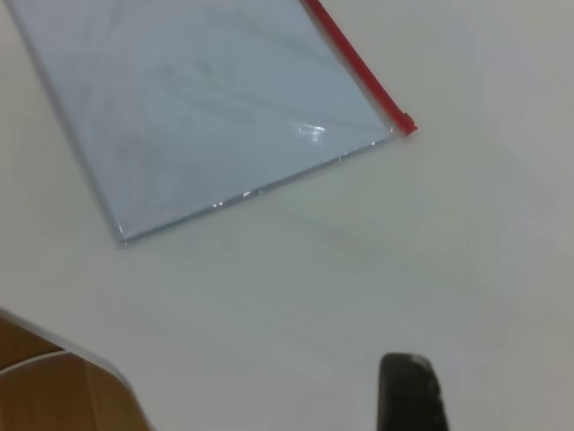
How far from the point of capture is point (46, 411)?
4.248 ft

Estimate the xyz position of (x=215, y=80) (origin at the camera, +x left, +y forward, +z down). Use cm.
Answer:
(5.6, 60.4, -10.6)

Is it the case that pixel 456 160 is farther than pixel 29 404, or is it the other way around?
pixel 29 404

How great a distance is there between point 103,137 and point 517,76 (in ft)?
1.09

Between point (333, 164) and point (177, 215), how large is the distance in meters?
0.12

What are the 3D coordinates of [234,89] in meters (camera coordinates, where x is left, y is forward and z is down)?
(0.041, 0.601, -0.099)

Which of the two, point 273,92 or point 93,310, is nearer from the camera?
point 93,310

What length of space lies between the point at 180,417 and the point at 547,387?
0.23 metres

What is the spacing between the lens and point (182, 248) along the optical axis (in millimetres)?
526

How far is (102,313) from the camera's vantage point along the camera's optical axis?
1.633 ft

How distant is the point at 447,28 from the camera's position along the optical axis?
0.65 m

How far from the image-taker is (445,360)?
1.641 ft

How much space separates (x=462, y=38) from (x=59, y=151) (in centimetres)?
34.1

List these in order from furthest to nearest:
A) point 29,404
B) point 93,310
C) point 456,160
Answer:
point 29,404 > point 456,160 > point 93,310

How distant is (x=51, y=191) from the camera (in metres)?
0.54

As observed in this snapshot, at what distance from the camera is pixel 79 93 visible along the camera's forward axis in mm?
587

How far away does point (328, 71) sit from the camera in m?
0.62

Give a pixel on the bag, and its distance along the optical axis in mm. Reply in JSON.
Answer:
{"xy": [180, 61], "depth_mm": 611}
